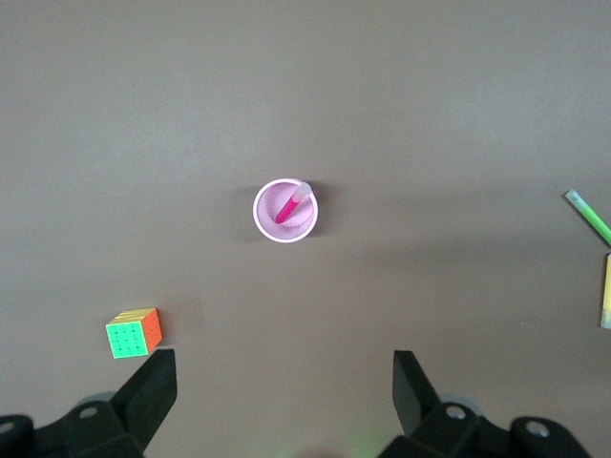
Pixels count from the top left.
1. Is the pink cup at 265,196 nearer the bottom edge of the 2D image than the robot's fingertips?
Nope
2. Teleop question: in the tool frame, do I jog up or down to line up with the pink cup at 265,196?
Up
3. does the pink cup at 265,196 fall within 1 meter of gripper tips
Yep
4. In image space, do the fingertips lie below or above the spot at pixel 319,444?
Above
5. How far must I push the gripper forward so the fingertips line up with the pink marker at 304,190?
Approx. 35.9 centimeters
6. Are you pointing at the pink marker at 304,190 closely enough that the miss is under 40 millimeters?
Nope
